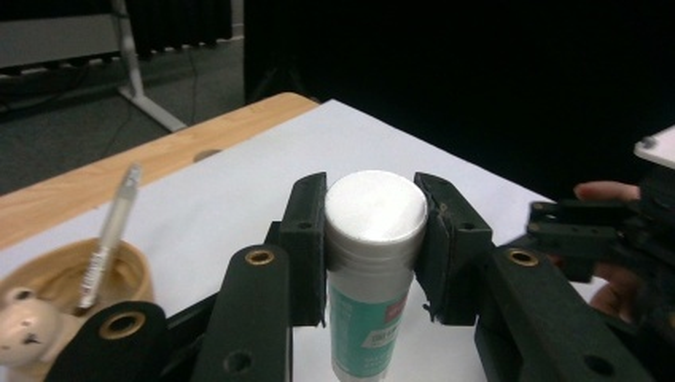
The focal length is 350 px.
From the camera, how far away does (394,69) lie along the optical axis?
1180mm

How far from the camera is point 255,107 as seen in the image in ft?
1.911

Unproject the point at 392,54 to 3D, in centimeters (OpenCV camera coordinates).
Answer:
(18.5, -46.2, 116.6)

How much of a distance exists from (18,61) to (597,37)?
1.859 metres

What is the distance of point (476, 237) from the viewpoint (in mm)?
75

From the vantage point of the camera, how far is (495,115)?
39.85 inches

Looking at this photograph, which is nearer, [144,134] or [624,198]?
[624,198]

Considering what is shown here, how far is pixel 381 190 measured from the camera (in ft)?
0.315

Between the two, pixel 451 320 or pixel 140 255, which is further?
pixel 140 255

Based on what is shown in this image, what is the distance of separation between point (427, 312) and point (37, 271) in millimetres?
283

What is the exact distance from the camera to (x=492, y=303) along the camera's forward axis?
0.071m

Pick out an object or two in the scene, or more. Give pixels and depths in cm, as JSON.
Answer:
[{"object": "worktop", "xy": [239, 199], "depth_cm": 37.9}, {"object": "glue stick", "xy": [373, 263], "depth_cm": 8.7}, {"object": "pen", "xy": [112, 231], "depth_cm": 20.9}, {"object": "pouch", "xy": [75, 279], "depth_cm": 22.1}]

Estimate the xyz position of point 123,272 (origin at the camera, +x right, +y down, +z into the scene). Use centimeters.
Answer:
(-14.3, 5.4, 22.9)

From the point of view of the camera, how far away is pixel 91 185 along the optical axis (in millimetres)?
384

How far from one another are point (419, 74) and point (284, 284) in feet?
3.830

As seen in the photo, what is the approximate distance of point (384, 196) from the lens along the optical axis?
9.4 cm

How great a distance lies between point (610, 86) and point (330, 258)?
102.4 centimetres

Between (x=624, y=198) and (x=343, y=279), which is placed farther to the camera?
(x=624, y=198)
